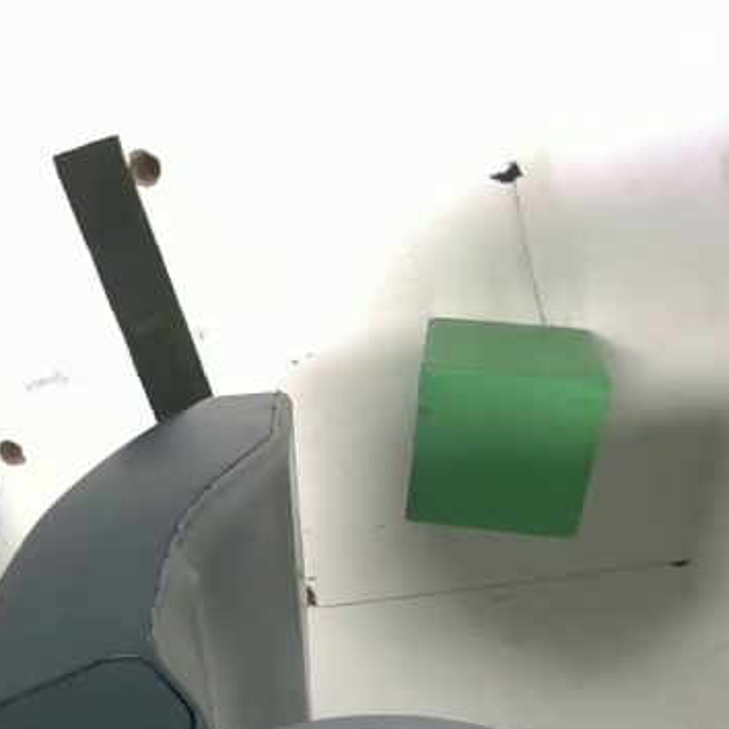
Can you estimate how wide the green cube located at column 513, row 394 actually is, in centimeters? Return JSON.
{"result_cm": 3.9}
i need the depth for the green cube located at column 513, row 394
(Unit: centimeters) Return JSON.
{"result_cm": 17.4}
